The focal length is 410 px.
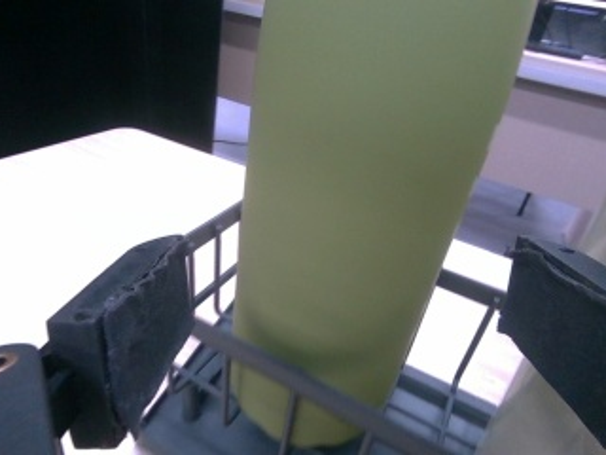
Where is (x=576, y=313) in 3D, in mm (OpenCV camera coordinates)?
(50, 16, 74)

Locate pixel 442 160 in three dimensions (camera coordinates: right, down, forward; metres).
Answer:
(0.033, -0.016, 0.097)

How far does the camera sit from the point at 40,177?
40.7 centimetres

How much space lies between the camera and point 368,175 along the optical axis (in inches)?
3.86

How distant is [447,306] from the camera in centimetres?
32.9

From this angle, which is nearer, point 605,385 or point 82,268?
point 605,385

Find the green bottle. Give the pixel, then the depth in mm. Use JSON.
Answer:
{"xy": [374, 190], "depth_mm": 100}

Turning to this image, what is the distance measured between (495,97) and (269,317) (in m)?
0.088

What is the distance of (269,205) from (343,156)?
2.8 cm

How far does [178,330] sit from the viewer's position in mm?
91

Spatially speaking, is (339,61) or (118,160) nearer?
(339,61)

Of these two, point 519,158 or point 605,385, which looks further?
point 519,158

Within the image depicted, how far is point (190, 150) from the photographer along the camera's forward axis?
51.5cm

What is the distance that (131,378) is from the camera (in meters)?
0.072

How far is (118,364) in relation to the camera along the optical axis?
68 mm

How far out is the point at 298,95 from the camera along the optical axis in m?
0.096

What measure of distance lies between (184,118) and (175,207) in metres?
1.135

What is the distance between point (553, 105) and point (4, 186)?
1.430 meters
